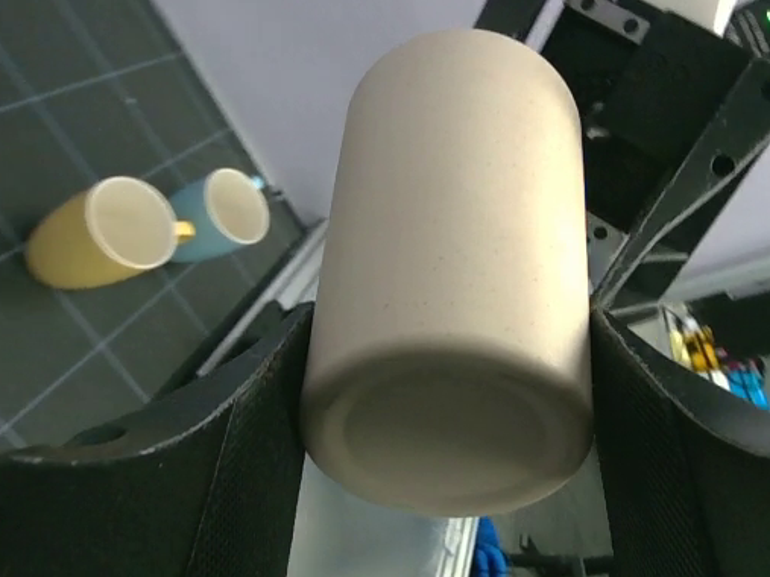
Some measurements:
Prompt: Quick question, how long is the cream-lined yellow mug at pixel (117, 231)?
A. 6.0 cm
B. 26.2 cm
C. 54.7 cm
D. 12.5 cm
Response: D.

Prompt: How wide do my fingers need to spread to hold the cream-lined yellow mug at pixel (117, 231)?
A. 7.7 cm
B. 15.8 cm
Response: A.

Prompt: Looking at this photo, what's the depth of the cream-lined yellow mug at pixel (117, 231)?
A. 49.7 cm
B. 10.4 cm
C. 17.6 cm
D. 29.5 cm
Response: A.

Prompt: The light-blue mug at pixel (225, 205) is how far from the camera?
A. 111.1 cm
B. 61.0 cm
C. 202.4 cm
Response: B.

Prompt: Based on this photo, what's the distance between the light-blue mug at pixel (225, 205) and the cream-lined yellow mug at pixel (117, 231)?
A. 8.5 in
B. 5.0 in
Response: B.

